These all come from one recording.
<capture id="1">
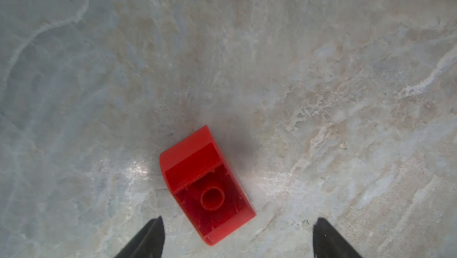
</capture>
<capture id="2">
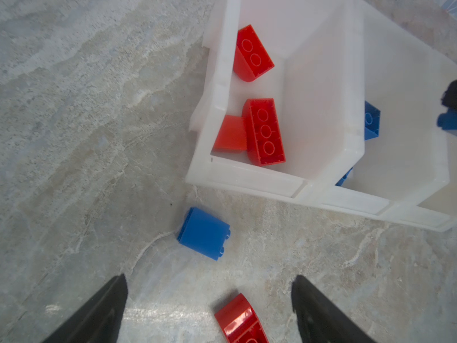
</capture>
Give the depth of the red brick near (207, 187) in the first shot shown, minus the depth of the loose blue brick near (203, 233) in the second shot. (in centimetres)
-5.5 centimetres
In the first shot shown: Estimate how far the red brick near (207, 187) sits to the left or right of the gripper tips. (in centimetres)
left: 1.7 centimetres
